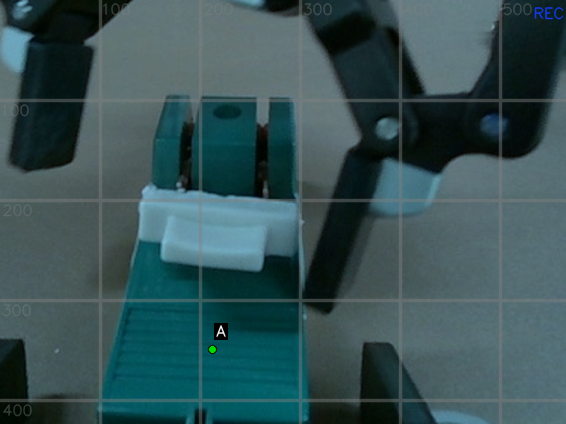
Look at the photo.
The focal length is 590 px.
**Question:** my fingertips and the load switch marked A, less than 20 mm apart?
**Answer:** no

